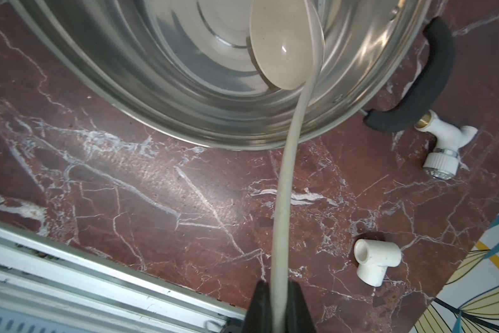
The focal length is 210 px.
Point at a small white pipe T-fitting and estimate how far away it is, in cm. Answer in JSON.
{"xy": [377, 255], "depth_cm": 31.1}
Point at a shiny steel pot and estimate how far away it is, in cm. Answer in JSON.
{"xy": [154, 44], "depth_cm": 21.4}
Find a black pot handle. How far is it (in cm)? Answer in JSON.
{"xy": [394, 120], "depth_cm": 16.2}
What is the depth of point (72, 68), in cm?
11.5
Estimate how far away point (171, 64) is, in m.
0.222
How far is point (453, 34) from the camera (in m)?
0.286
